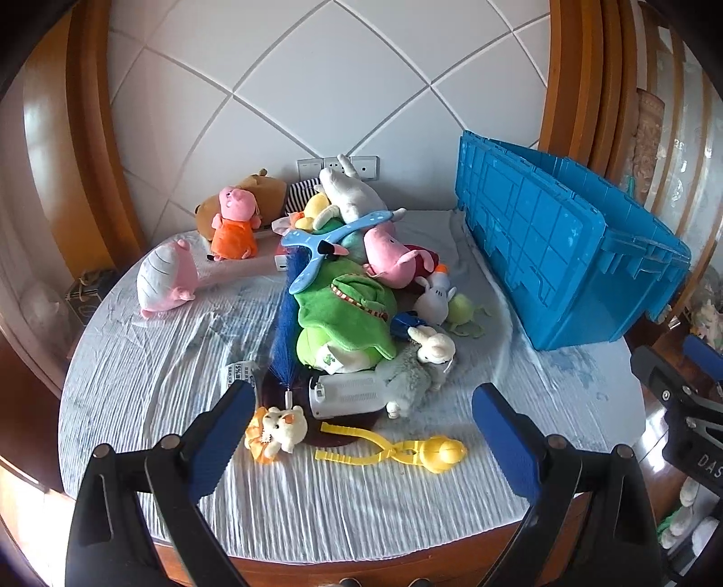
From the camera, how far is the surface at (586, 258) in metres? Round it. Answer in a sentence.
That's 0.28 m.
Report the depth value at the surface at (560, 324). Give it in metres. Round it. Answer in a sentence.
It's about 0.40 m away.
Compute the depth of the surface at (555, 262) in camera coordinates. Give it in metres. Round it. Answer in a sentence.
It's about 0.34 m away.
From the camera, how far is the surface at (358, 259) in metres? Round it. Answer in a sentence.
I'd say 0.51 m.
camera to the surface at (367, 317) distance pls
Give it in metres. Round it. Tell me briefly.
Looks like 0.40 m.
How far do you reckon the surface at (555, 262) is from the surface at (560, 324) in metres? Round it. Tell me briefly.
0.13 m or so.
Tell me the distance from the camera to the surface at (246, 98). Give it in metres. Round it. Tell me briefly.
0.60 m from the camera.
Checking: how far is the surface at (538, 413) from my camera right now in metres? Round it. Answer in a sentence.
The surface at (538, 413) sits about 0.38 m away.
